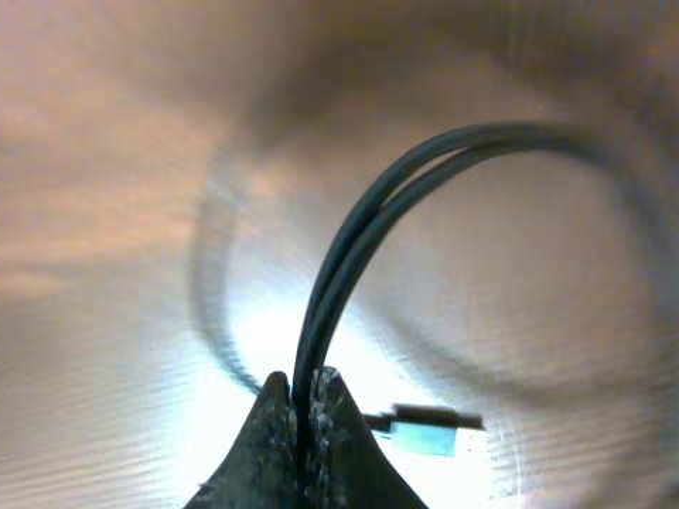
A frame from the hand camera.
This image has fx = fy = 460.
Does the surface at (x=658, y=478) fall at a range of less than 30 cm from the camera? Answer yes or no.

Yes.

Tell me the distance from the viewpoint to the surface at (x=539, y=359). Report lengths in cm. No need to be exact.

Roughly 20 cm.

Quick one: depth of the surface at (x=466, y=214) in cm? No need to be exact.

Roughly 19 cm.

What's the spatial distance between the surface at (x=467, y=174) and the surface at (x=671, y=293) in cm? No need to be exact.

Roughly 9 cm.

Measure the straight-line distance from the surface at (x=658, y=478) to the surface at (x=637, y=485). Report lengths in cm. No need to be exact.

Roughly 1 cm.

How far away from the viewer does the surface at (x=443, y=243) sit in cm? No need to be exact.

Roughly 19 cm.

Find the distance between the surface at (x=671, y=293) and the camera. Report lengths in cm. No need to be exact.

Roughly 19 cm.

From the camera, how far is the surface at (x=637, y=485) in cm? No need to be exact.

Roughly 21 cm.

